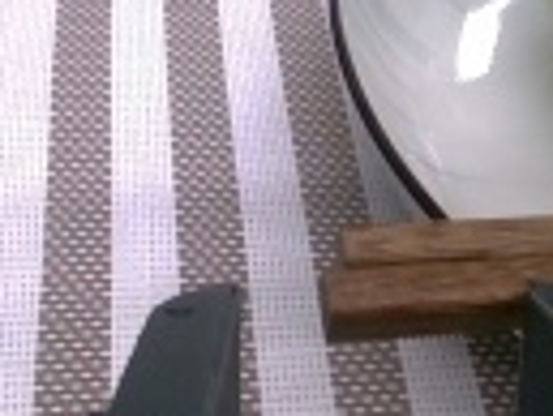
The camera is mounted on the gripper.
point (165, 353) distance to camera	83 mm
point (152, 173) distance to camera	172 mm
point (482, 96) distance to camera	173 mm
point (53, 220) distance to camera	163 mm
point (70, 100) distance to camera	184 mm
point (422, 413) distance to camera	139 mm
